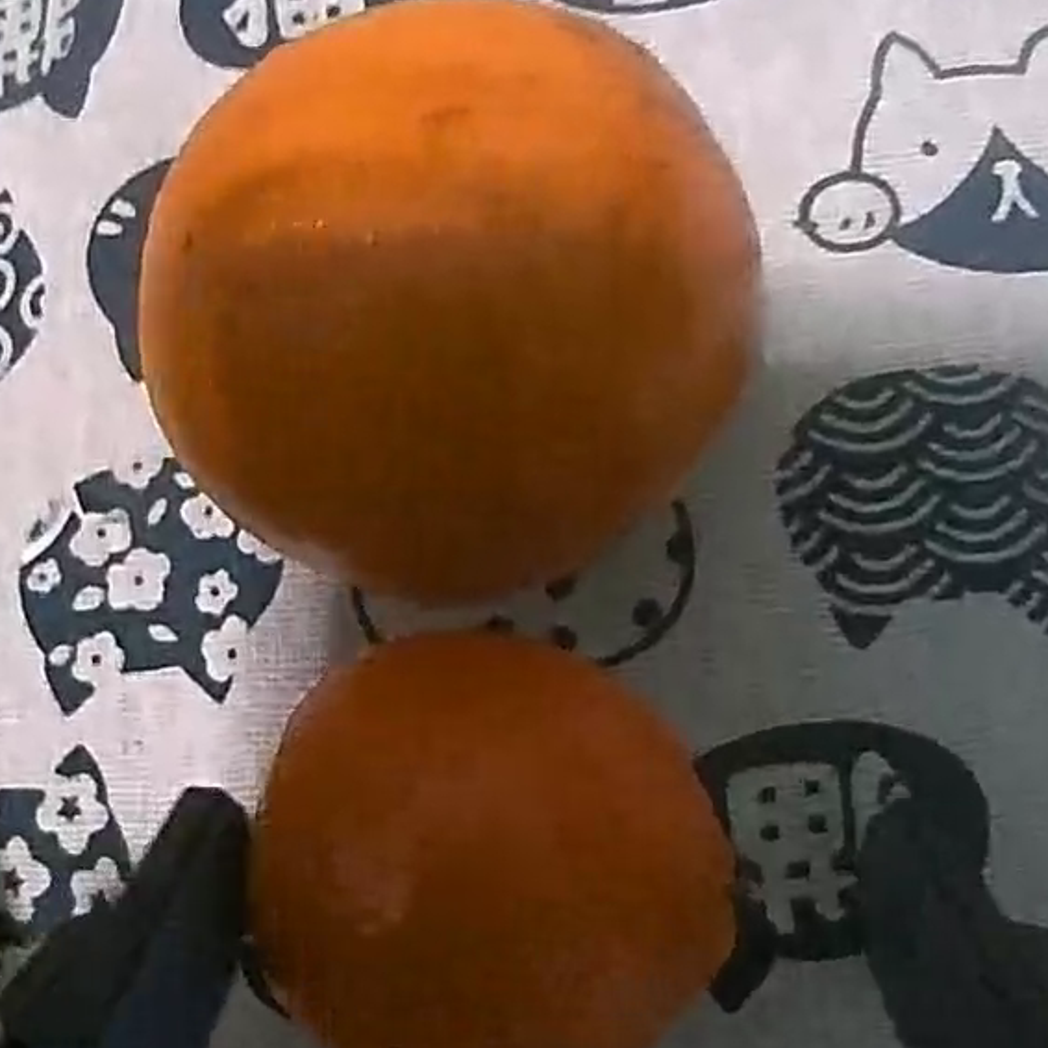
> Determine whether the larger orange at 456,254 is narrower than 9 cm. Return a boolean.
true
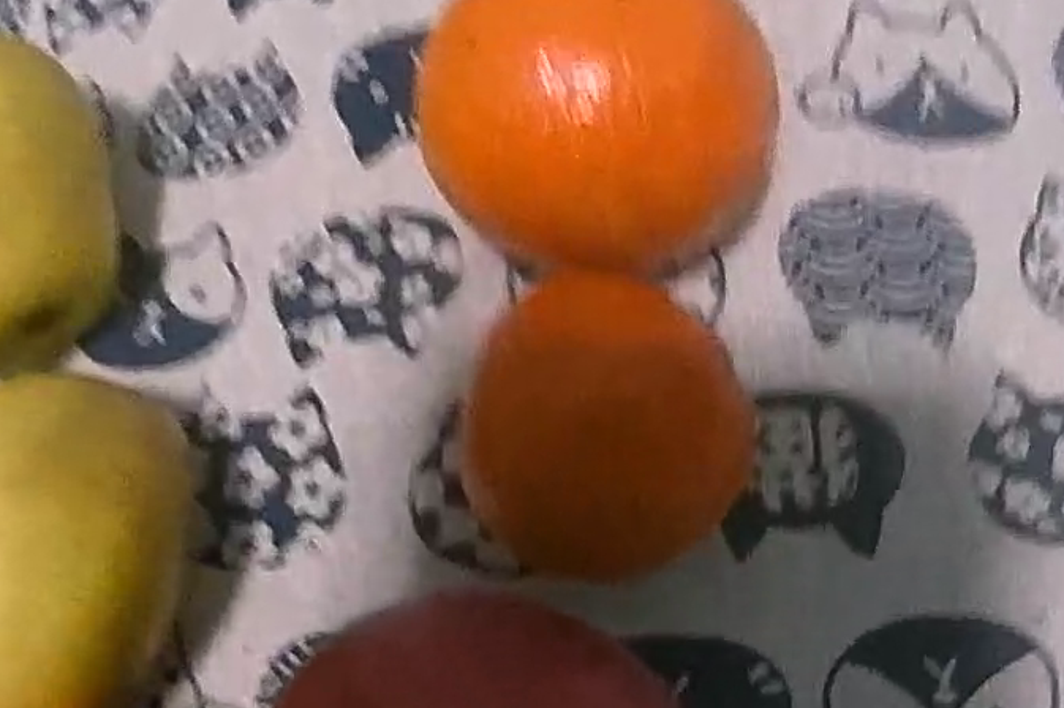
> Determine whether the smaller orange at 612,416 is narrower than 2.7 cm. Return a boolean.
false
